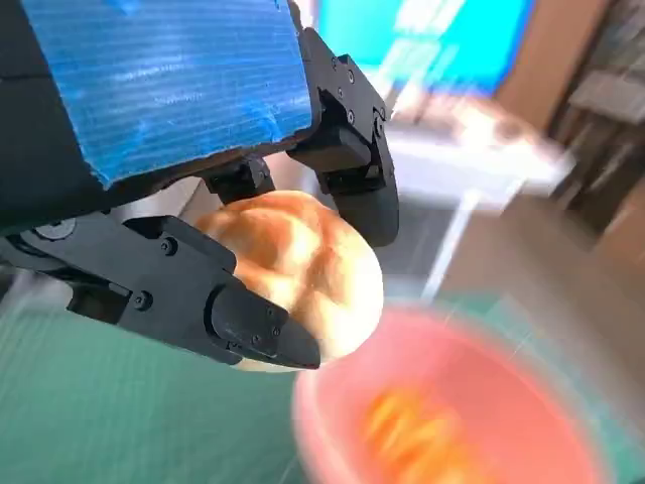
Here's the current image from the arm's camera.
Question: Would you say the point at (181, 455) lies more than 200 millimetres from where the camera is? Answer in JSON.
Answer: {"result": true}

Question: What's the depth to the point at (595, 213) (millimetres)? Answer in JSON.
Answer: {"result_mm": 2419}

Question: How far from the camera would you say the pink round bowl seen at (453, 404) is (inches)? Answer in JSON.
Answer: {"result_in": 11.9}

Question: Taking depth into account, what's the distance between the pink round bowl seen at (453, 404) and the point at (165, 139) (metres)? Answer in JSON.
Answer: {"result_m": 0.308}

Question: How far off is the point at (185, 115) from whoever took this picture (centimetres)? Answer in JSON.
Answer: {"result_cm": 6.1}

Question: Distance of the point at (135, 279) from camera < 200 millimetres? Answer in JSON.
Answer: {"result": true}

